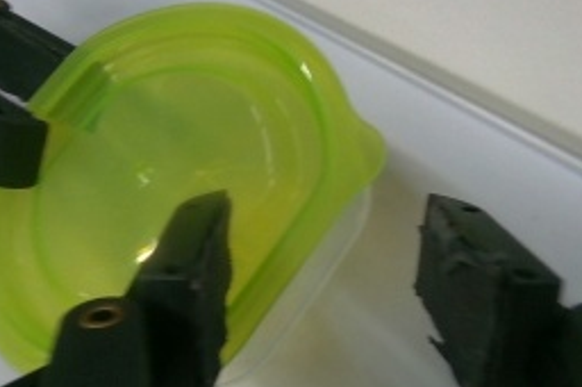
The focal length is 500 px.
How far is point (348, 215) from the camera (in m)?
0.172
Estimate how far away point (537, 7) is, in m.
0.182
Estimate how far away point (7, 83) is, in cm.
16.3
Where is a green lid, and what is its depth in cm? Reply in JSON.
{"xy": [192, 105], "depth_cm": 12.8}
